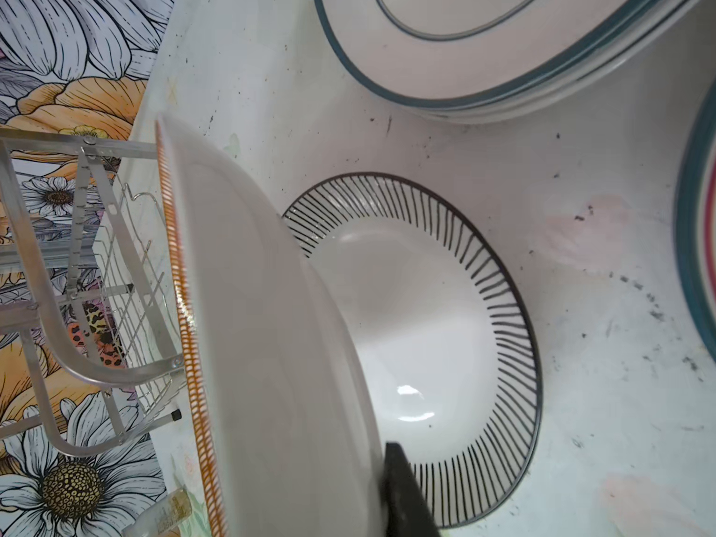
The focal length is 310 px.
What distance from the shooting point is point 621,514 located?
151 millimetres

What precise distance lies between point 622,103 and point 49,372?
0.932m

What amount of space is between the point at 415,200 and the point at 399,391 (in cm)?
12.4

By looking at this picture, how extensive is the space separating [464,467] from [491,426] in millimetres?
31

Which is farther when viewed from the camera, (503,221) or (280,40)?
(280,40)

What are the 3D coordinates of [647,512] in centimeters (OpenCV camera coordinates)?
(13.8, 10.9, 14.5)

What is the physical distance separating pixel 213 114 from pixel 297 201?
0.192 metres

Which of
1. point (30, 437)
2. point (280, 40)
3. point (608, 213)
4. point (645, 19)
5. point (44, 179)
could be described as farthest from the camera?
point (30, 437)

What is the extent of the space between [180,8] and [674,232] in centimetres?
43.8

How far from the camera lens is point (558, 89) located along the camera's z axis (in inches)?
5.02

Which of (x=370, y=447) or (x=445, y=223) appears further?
(x=445, y=223)

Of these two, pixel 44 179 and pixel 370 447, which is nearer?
pixel 370 447

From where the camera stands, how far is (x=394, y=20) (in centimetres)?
16.4

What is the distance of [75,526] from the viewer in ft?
1.887

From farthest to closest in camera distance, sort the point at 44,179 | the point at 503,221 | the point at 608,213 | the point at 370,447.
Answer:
the point at 44,179, the point at 503,221, the point at 608,213, the point at 370,447

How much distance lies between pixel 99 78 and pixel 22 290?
0.517 meters

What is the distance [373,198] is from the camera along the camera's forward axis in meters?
0.184

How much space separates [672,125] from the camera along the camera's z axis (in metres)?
0.126

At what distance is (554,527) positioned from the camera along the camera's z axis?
0.563 ft

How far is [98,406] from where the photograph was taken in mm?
666

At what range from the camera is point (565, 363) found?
0.158 meters

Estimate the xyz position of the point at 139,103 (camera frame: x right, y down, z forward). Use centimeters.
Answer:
(-31.9, -22.4, 46.9)

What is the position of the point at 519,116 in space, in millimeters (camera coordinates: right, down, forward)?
(79, -69, 157)
